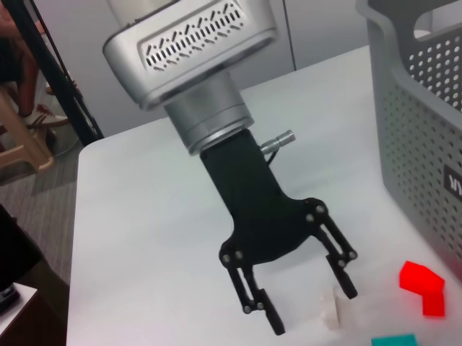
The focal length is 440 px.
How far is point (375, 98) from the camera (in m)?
0.39
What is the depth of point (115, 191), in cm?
57.8
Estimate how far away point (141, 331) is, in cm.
40.0
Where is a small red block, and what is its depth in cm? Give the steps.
Pixel: (434, 302)
Edges: (434, 293), (434, 316)
Apparent size = 316 − 293 = 23 px
Real size ≈ 1.7 cm
Distance = focal length × real size ÷ apparent size = 440 × 1.7 ÷ 23 = 32.5 cm
